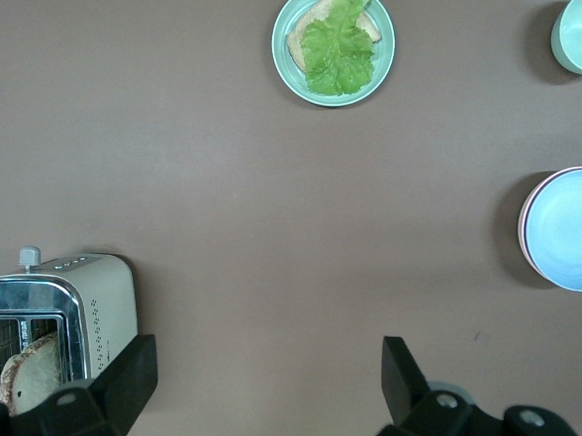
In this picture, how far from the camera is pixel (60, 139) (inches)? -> The depth is 25.7 inches.
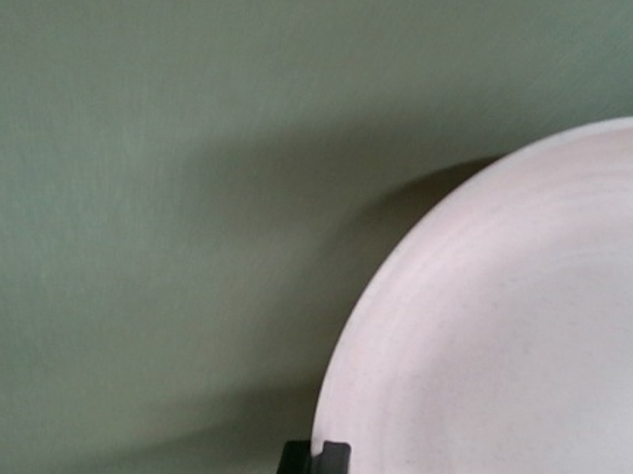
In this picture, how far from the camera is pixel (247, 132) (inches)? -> The depth is 7.0 inches.
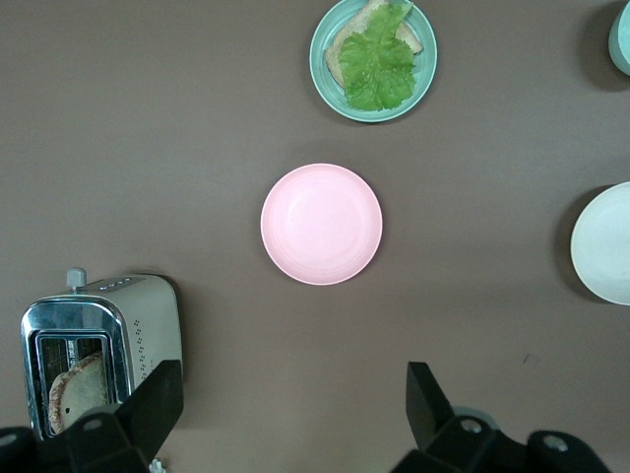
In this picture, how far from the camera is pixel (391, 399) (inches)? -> The depth is 26.3 inches.
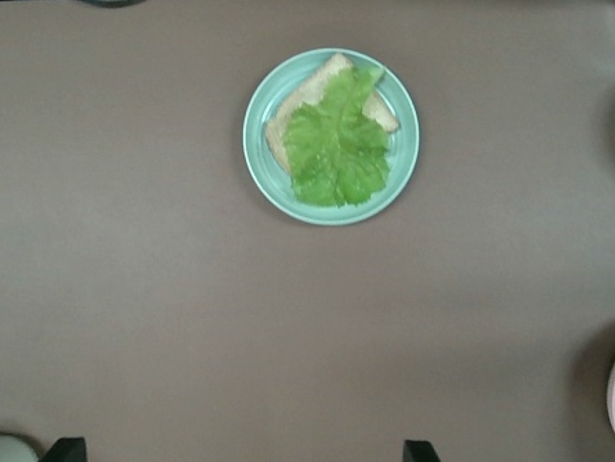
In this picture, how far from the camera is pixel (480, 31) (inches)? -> The depth is 25.6 inches.
